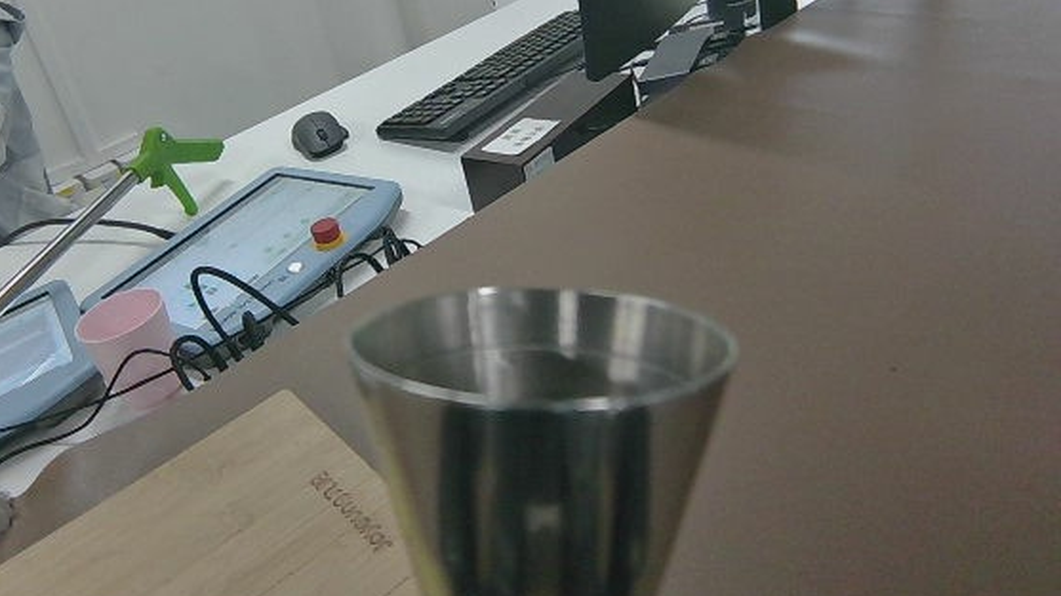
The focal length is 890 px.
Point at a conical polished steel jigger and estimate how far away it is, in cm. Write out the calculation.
Location: (540, 448)
Endpoints: (381, 454), (703, 454)
Size in pixels = 703 - 381 = 322 px
True size ≈ 3.7 cm
Depth = focal length * true size / size in pixels = 890 * 3.7 / 322 = 10.2 cm
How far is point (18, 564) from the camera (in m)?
0.461
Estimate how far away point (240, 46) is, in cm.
264.2
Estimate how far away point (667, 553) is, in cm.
10.7
